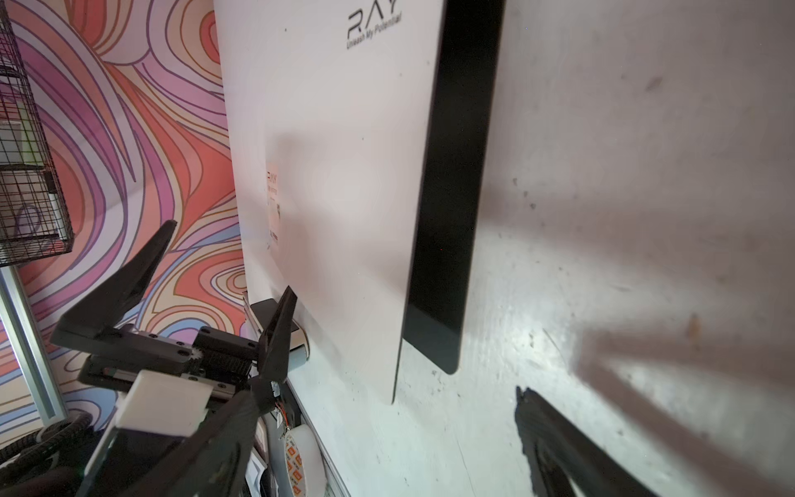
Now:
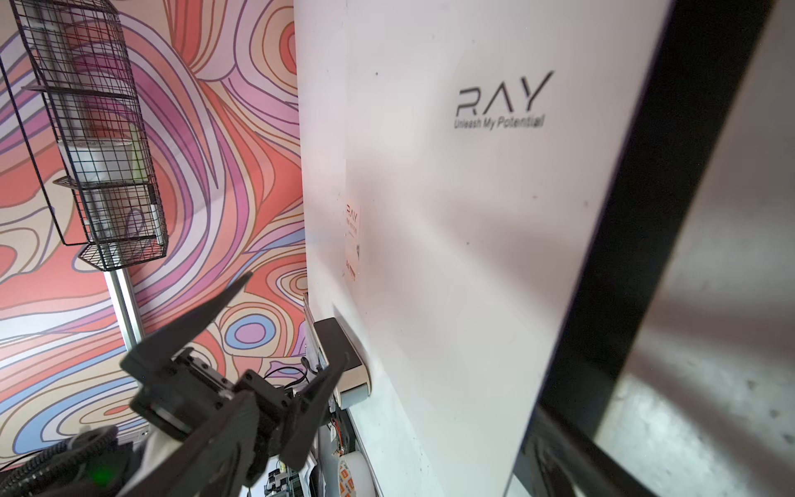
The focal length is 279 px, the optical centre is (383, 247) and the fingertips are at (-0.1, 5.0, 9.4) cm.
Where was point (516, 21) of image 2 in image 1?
out of view
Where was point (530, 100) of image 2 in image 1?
[392, 4]
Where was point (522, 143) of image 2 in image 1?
[389, 40]
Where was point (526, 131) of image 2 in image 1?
[392, 28]
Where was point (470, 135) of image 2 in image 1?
[357, 49]
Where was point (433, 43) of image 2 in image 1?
out of view
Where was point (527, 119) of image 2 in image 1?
[392, 19]
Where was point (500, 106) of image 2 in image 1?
[375, 17]
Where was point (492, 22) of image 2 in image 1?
out of view
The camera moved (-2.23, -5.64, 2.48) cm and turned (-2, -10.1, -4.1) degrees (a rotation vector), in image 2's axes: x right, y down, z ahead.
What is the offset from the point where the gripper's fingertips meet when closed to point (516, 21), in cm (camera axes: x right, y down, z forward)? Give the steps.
Same point in image 1: out of view, so can't triangulate
Estimated depth ≈ 8.9 cm
Right of the camera ≈ 4.3 cm
Down from the camera ≈ -6.7 cm
From the fingertips = (right, down, depth) - fingertips = (4.3, -6.7, 8.9) - (-0.1, 5.0, 9.4) = (4.4, -11.7, -0.5) cm
If I closed now, would that point be between the fingertips? no
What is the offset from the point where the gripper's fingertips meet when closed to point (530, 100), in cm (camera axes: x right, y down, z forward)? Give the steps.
Same point in image 1: (392, 4)
Lens distortion: small, but non-square pixels can throw off triangulation
Estimated depth ≈ 8.7 cm
Right of the camera ≈ 4.6 cm
Down from the camera ≈ -4.3 cm
From the fingertips = (right, down, depth) - fingertips = (4.6, -4.3, 8.7) - (-0.1, 5.0, 9.4) = (4.7, -9.3, -0.7) cm
If I closed now, would that point be between the fingertips? no
